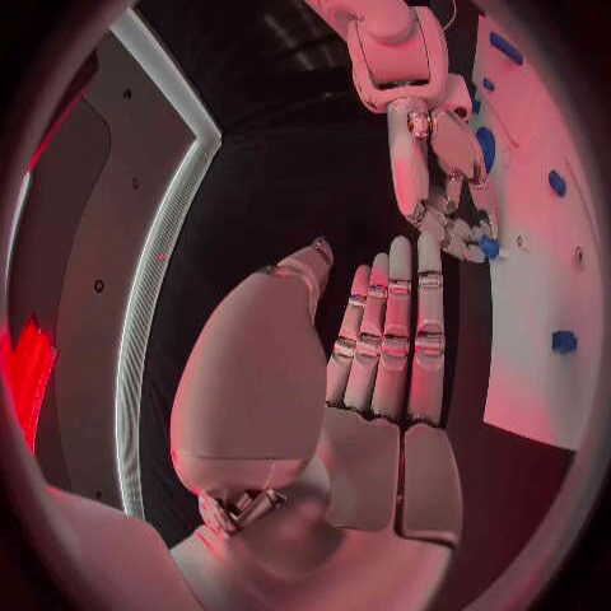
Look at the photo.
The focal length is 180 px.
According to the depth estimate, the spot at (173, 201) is one hundred eight centimetres from the camera.
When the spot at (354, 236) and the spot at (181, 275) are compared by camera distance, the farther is the spot at (181, 275).
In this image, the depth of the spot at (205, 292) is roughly seventy-seven centimetres.
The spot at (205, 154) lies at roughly one hundred twenty-nine centimetres from the camera.
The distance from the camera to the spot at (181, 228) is one hundred eleven centimetres.
